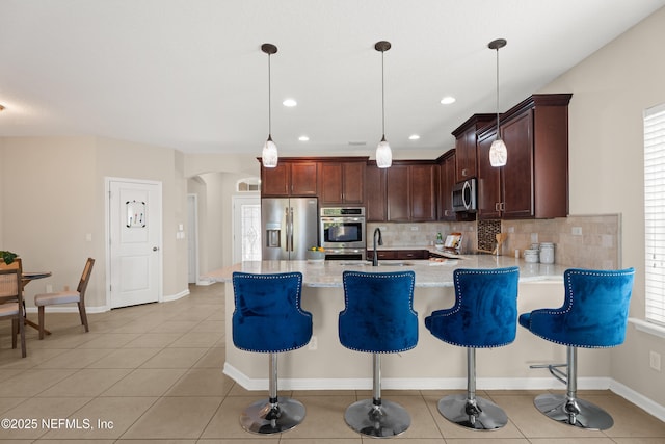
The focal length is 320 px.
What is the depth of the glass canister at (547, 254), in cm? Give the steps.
Opposite edges: (546, 242), (546, 264)
Real span ~ 20.6 cm
Span in the image = 264 - 242 = 22 px
Depth = focal length * real span / span in the image = 320 * 20.6 / 22 = 299.6 cm
